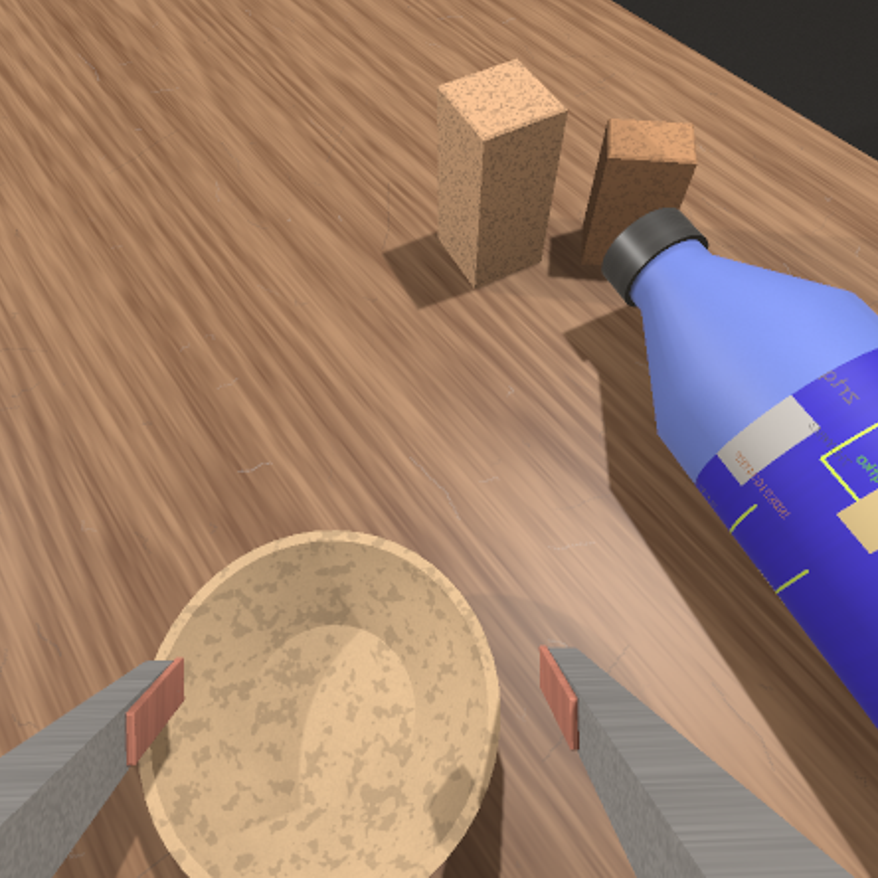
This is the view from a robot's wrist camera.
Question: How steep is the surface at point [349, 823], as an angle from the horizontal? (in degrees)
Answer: 44

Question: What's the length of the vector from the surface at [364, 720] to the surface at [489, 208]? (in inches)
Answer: 6.2

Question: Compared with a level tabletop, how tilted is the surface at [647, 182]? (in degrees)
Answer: 90

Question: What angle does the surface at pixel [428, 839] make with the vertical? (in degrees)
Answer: 42

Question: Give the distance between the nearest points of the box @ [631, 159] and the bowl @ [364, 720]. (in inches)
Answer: 5.3

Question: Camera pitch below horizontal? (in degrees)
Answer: 62

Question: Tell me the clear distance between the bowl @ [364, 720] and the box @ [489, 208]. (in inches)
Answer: 4.2

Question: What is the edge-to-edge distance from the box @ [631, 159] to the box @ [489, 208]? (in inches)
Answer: 0.6

